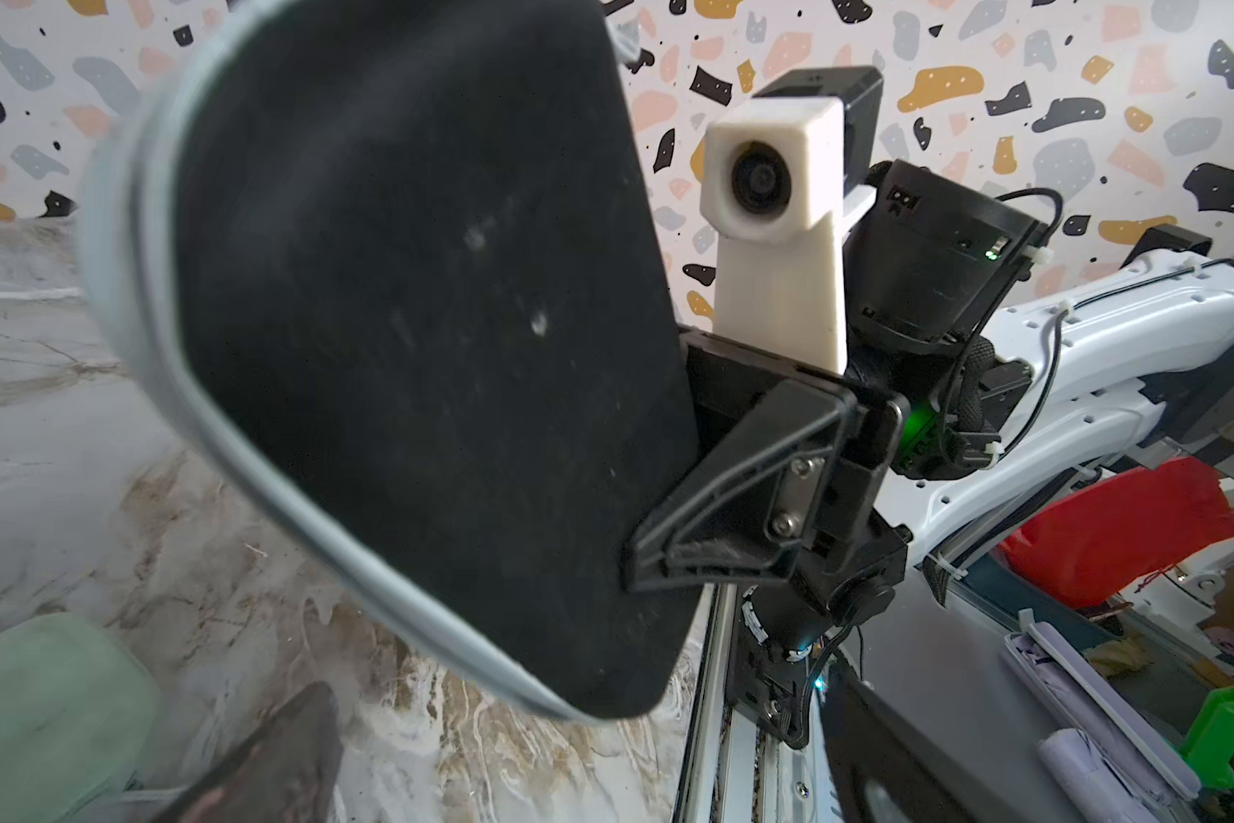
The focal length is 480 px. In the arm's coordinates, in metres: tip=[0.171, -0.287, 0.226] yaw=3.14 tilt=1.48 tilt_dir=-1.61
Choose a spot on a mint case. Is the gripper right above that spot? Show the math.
Mint case: pixel (14, 725)
Going straight down, the gripper lands: below the image
Gap right in the image ≈ -0.162 m
Gap up in the image ≈ 0.046 m
Image right, in the arm's axes = (cos(yaw), sin(yaw)) = (cos(3.14), sin(3.14)) = (-1.000, 0.002)
Image up, in the arm's axes = (-sin(yaw), cos(yaw)) = (-0.002, -1.000)
Move = gap right × image right + gap up × image up = -0.162 × (-1.000, 0.002) + 0.046 × (-0.002, -1.000) = (0.162, -0.046) m
New position = tip + move = (0.171, -0.287) + (0.162, -0.046) = (0.333, -0.333) m
Length of the move = √(0.162² + (-0.046)²) = 0.168 m
Lined up (within 0.02 m)? 0.168 ≥ 0.02, so no
